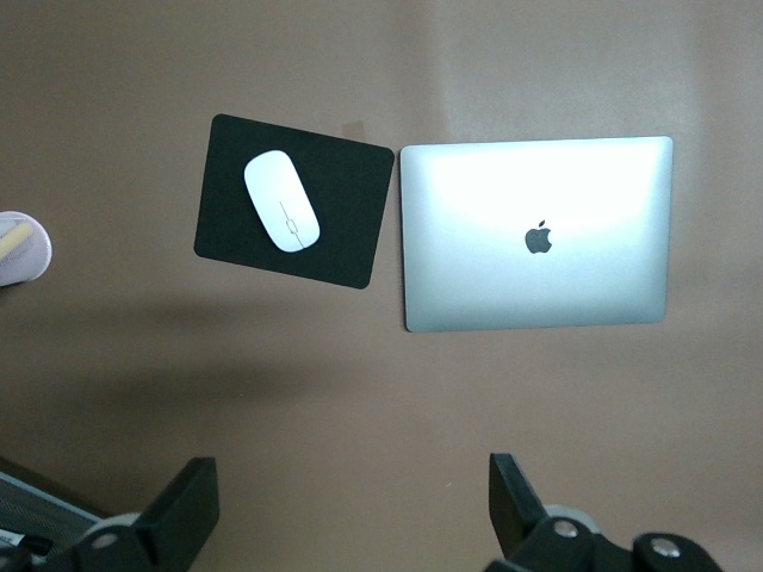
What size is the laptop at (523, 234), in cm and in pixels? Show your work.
Real size ≈ 30.4 cm
Opposite edges: (403, 239), (669, 229)
Size in pixels = √((669 - 403)² + (239 - 229)²) = 266 px
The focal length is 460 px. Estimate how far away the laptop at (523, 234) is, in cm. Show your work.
Distance from the camera = focal length × real size / size in pixels = 460 × 30.4 / 266 = 52.6 cm
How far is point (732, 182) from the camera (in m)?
0.52
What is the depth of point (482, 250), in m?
0.53
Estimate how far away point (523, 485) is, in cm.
12.5
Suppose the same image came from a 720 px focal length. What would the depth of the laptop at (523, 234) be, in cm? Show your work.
Distance from the camera = focal length × real size / size in pixels = 720 × 30.4 / 266 = 82.3 cm
